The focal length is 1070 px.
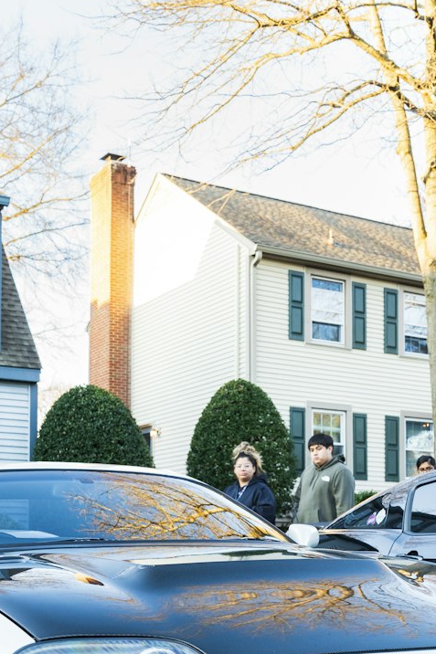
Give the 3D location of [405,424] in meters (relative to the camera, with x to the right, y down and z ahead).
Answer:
(4.20, 2.18, 23.81)

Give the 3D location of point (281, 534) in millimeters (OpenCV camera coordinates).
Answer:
(242, 783, 3964)

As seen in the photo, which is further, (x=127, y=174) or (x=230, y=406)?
(x=127, y=174)

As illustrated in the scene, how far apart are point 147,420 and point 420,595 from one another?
74.8 feet

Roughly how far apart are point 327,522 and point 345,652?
21.0ft

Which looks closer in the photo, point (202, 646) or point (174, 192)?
point (202, 646)

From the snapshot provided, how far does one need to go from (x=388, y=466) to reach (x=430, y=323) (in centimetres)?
964

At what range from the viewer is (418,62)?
13.9 meters

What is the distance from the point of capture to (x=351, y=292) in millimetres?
23607

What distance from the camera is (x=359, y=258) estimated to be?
23.8 m

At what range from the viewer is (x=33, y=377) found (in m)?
17.6

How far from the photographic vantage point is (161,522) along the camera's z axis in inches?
149

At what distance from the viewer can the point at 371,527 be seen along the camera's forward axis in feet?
21.3

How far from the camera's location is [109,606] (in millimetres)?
2464

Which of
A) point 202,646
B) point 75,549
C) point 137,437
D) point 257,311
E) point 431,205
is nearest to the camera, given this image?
point 202,646

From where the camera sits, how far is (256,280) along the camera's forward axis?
73.0 feet

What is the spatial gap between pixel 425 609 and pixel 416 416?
21545 millimetres

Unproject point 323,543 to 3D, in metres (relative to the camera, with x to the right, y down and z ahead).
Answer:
(0.65, 1.33, 6.46)

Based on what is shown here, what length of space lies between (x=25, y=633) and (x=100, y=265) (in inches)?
959

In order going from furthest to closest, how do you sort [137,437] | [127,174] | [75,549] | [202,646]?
[127,174]
[137,437]
[75,549]
[202,646]

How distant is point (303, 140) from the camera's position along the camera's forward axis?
1388 centimetres

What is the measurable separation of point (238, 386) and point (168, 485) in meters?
15.3

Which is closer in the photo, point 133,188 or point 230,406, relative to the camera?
point 230,406
